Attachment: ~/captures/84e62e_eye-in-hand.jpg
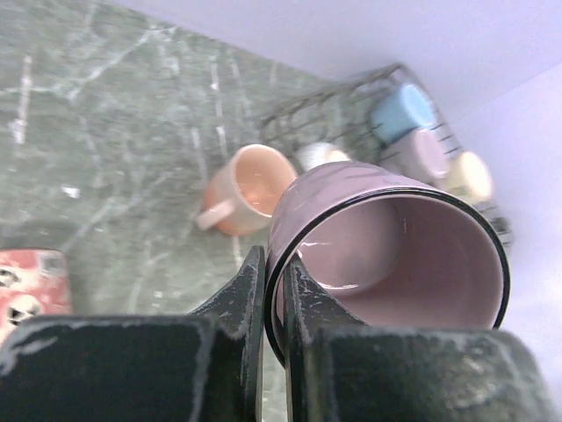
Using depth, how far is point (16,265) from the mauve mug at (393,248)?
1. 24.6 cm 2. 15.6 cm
1
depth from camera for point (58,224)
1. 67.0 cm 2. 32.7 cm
2
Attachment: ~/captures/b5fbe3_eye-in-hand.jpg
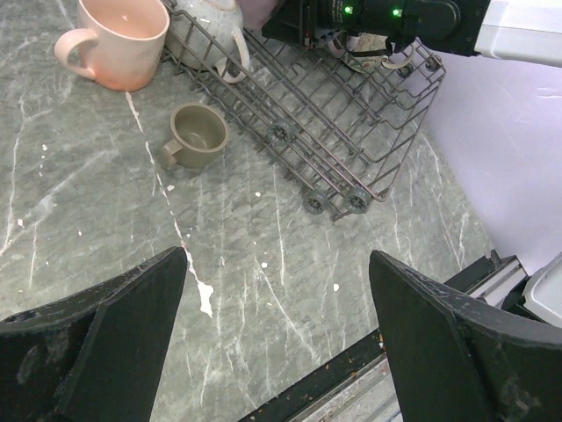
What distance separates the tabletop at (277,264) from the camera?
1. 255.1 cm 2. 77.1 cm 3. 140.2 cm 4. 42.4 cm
4
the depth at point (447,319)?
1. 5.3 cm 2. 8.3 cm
2
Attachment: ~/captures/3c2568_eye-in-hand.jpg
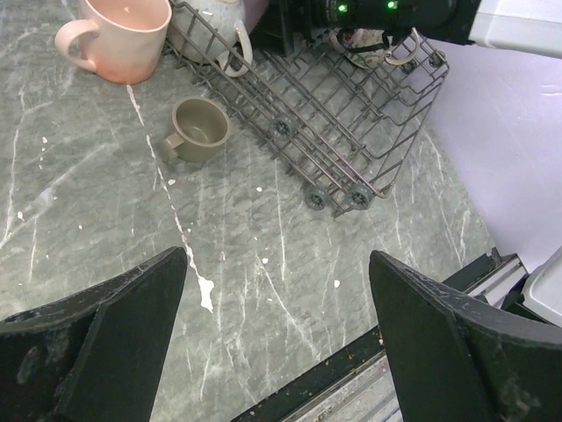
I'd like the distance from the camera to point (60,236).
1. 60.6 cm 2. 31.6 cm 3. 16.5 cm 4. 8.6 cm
2
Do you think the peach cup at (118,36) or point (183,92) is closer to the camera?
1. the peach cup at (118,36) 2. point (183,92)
1
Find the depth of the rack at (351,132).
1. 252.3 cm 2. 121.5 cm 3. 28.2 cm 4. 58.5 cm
4
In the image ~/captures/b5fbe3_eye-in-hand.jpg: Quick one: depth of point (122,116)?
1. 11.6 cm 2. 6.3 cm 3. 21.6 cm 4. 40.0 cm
4
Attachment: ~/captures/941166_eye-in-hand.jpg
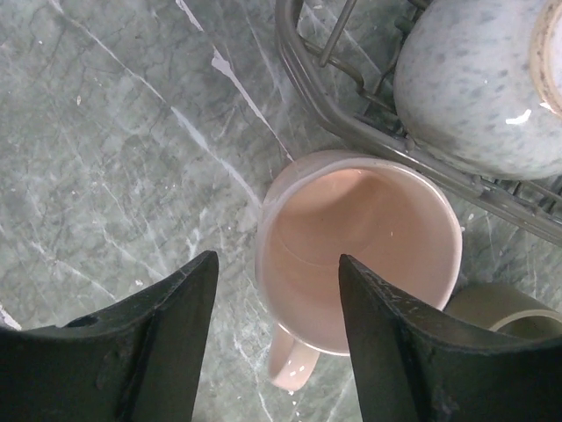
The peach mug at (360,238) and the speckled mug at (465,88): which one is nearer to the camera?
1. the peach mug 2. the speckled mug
2
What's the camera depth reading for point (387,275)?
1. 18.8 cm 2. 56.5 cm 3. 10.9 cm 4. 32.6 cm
1
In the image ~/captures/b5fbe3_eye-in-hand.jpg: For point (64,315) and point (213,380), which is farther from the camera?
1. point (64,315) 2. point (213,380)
2
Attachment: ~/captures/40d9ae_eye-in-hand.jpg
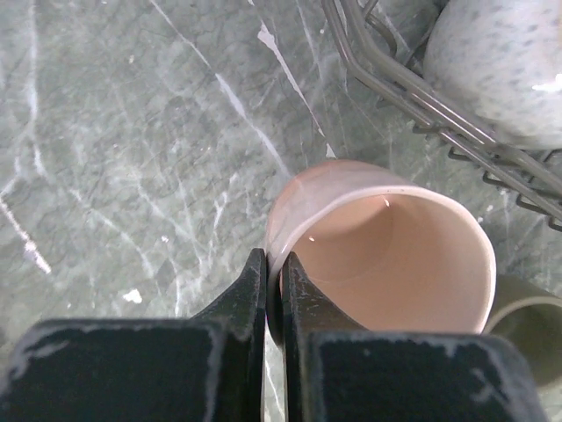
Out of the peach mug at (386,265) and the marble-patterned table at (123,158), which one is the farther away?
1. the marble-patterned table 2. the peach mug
1
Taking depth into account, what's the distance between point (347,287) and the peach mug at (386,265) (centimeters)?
2.7 cm
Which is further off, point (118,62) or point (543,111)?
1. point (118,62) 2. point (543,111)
1
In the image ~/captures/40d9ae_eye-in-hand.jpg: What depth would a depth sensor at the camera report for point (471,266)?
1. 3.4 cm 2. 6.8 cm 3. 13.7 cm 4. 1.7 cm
3
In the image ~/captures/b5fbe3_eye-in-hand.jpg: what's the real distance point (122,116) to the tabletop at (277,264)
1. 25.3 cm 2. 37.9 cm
1
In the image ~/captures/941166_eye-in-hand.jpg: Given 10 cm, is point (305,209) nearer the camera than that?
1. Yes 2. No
2
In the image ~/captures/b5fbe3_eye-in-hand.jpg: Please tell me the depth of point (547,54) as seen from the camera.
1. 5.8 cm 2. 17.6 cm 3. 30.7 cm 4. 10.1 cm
3
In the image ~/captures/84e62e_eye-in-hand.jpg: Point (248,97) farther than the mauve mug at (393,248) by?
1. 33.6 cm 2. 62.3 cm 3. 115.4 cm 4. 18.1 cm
1
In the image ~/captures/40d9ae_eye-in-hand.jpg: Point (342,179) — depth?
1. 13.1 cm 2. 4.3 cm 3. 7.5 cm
1
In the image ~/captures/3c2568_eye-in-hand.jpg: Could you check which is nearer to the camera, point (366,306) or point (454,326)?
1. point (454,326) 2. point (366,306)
1
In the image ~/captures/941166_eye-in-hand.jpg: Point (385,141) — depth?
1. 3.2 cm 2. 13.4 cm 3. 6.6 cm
2
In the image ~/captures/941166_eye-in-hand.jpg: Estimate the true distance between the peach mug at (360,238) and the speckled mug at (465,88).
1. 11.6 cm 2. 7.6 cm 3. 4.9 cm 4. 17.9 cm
1
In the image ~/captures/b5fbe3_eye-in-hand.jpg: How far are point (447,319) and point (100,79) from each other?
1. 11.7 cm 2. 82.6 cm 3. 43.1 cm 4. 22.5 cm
3
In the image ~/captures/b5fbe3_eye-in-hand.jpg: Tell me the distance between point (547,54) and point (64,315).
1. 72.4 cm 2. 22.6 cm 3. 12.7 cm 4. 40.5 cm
4
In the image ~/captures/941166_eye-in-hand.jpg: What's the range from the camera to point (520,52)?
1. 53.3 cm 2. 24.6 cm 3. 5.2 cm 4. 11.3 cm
4
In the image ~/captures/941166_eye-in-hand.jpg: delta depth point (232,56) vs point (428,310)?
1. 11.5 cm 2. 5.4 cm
1
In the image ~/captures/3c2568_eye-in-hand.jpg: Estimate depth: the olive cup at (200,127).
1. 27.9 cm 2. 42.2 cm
2
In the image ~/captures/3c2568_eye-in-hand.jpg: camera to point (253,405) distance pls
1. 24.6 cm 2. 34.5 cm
2
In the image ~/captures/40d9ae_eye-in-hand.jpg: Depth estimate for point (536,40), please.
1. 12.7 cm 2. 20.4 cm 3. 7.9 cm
1
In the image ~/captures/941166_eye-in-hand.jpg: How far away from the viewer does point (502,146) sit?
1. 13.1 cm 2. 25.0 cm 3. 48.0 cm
1
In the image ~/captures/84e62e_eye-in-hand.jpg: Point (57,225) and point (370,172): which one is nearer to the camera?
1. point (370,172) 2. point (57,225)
1
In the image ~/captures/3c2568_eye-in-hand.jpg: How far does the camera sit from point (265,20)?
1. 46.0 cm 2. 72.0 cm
1
